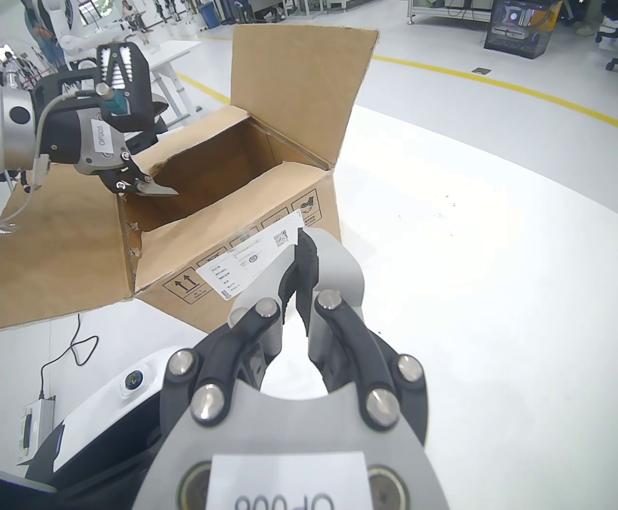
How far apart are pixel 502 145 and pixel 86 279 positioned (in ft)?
6.10

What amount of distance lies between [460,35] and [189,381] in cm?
355.7

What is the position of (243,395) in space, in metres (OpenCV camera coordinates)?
(-0.014, 0.039, 0.061)

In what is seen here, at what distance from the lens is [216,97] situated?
101.45 inches

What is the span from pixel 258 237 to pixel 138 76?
17.6cm

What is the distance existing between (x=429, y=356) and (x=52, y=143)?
1.498 feet

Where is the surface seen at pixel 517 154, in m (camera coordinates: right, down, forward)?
(1.243, -0.535, 1.190)

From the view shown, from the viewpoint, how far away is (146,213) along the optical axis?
0.35 meters

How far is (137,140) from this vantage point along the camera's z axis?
1.84 meters

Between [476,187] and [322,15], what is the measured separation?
521.6cm

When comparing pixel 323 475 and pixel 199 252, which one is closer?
pixel 323 475

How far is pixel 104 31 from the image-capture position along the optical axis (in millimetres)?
1380

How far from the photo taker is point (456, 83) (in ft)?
5.57

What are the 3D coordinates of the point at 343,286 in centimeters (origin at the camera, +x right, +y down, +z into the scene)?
(1.8, 1.5, 9.2)

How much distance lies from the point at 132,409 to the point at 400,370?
0.76 meters

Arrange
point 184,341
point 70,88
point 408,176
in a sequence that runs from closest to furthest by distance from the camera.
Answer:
point 70,88, point 408,176, point 184,341

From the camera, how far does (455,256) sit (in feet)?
1.07

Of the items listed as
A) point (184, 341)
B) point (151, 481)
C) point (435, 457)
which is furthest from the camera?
point (184, 341)

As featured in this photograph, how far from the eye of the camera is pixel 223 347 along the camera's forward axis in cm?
7.2

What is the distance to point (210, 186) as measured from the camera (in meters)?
0.42

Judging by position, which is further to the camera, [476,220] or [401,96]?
[401,96]

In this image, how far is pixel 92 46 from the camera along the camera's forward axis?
1.39 metres
